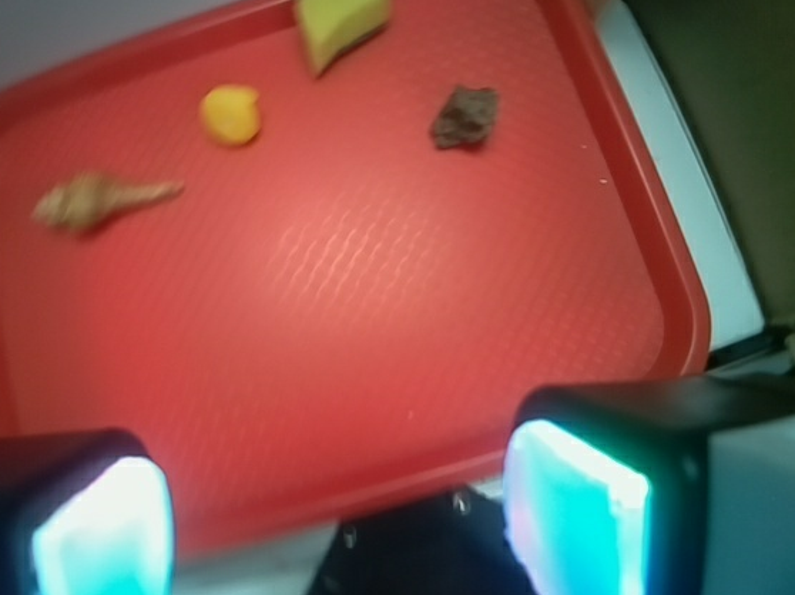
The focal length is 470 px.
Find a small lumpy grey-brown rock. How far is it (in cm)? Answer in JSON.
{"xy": [466, 116], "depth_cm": 24.9}
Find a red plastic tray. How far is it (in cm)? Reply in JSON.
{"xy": [336, 313], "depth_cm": 26.9}
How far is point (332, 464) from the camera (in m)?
0.26
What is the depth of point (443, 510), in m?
0.24
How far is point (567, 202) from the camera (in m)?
0.27
